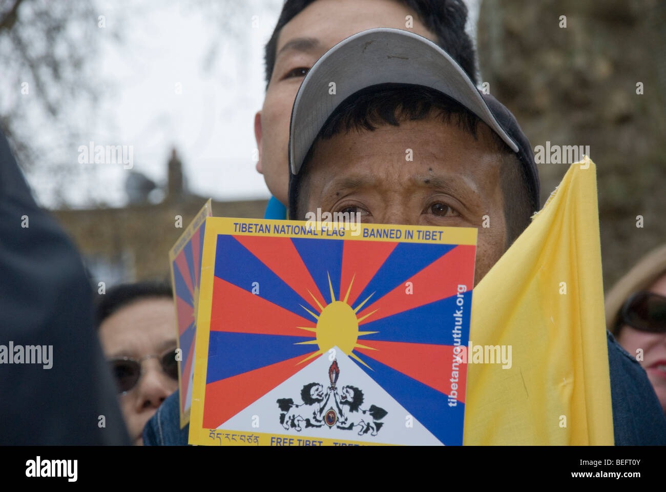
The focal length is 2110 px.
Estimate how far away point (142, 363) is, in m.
1.656
